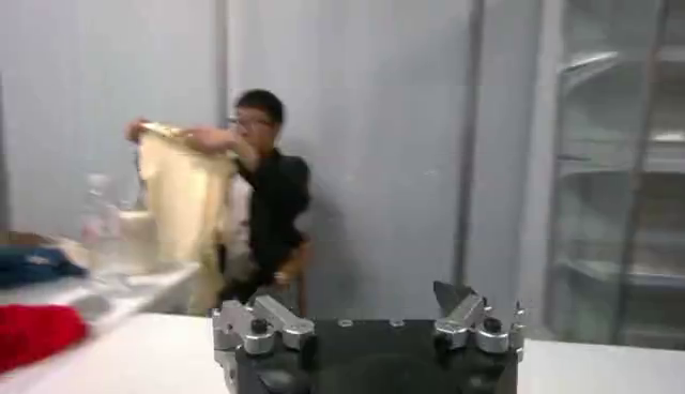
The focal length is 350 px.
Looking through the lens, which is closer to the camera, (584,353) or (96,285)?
(584,353)

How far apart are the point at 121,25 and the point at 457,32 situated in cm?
173.7

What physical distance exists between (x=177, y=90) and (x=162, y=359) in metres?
1.719

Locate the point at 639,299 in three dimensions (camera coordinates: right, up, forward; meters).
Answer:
(1.278, -0.422, 1.513)

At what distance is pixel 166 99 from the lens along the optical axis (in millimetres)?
1863

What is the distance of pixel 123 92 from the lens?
6.156ft

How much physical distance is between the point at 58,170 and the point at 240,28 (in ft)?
4.217

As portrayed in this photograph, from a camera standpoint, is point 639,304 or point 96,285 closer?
point 96,285

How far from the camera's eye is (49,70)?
6.215 feet

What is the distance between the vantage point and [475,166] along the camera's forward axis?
176.9 cm

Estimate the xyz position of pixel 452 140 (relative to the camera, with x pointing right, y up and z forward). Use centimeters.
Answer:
(54.6, 30.5, 177.4)

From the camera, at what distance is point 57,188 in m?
1.958

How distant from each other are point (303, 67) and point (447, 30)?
739mm

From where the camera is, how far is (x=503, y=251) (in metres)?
1.795

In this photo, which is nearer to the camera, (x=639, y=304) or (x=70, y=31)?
(x=639, y=304)

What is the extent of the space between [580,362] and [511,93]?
4.963 ft

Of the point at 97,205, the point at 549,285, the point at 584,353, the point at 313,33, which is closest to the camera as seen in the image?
the point at 584,353

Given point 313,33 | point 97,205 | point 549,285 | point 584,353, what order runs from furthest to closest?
point 313,33 → point 549,285 → point 97,205 → point 584,353

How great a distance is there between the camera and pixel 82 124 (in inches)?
75.23

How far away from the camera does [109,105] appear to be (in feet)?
6.197

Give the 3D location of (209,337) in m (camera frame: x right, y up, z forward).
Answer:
(-0.203, -0.206, 0.531)

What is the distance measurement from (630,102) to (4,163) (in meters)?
2.903

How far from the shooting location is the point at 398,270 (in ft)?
6.078
